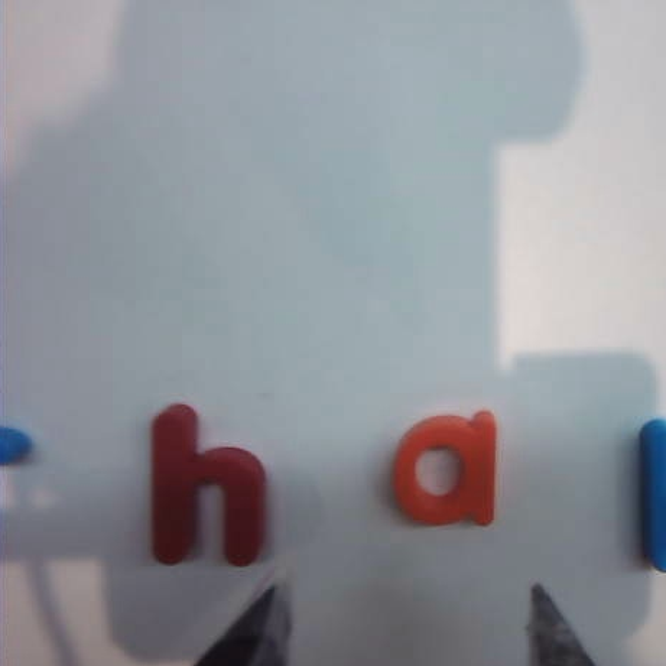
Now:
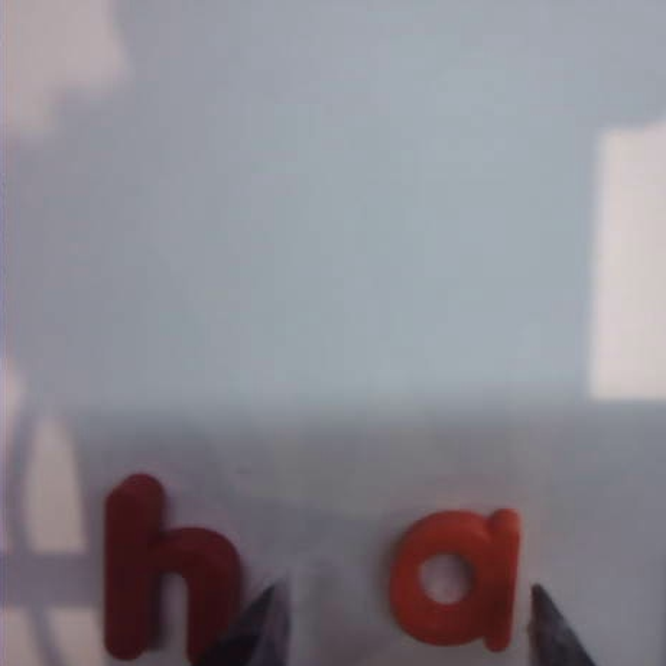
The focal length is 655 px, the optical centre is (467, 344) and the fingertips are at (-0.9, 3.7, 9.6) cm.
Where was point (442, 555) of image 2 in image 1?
[435, 449]
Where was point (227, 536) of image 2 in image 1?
[253, 452]
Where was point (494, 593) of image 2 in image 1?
[480, 477]
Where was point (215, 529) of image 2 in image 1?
[244, 447]
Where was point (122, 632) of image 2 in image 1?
[166, 541]
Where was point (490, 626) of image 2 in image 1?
[478, 506]
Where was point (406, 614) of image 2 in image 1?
[408, 501]
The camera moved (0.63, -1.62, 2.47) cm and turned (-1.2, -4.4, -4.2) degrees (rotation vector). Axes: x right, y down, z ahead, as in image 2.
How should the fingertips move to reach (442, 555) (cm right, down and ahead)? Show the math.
In image 1: (435, 449)
Lens distortion: small
With the camera's turn undone = (435, 449) rotated by (1.2, 4.4, 4.2) degrees = (478, 434)
Disparity in y = 434 − 555 = -121 px
Pixels from centre = 434 − 344 = 90 px
Depth = (focal length × move down − pixels from centre × move ahead) ÷ disparity = (655 × (-1.62) − 90 × 2.47) ÷ (-121) = (-1061.1 − 222.3) ÷ (-121) = -1283.4 ÷ (-121) = 10.6 cm
Right of the camera = (x − centre x) × depth ÷ focal length = (442 − 467) × 10.6 ÷ 655 = -0.4 cm
Down from the camera = (y − centre y) × depth ÷ focal length = (555 − 344) × 10.6 ÷ 655 = 3.4 cm
Offset = (right, down, depth) − fingertips = (-0.4, 3.4, 10.6) − (-0.9, 3.7, 9.6) = (0.5, -0.3, 1.0) cm
Between the fingers? maybe
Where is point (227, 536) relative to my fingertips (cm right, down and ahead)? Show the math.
In image 1: (253, 452)
Lens distortion: small
With the camera's turn undone = (253, 452) rotated by (1.2, 4.4, 4.2) degrees = (301, 422)
Disparity in y = 422 − 536 = -114 px
Pixels from centre = 422 − 344 = 78 px
Depth = (focal length × move down − pixels from centre × move ahead) ÷ disparity = (655 × (-1.62) − 78 × 2.47) ÷ (-114) = (-1061.1 − 192.66) ÷ (-114) = -1253.76 ÷ (-114) = 11.0 cm
Right of the camera = (x − centre x) × depth ÷ focal length = (227 − 467) × 11.0 ÷ 655 = -4.0 cm
Down from the camera = (y − centre y) × depth ÷ focal length = (536 − 344) × 11.0 ÷ 655 = 3.2 cm
Offset = (right, down, depth) − fingertips = (-4.0, 3.2, 11.0) − (-0.9, 3.7, 9.6) = (-3.1, -0.5, 1.4) cm
Between the fingers? maybe
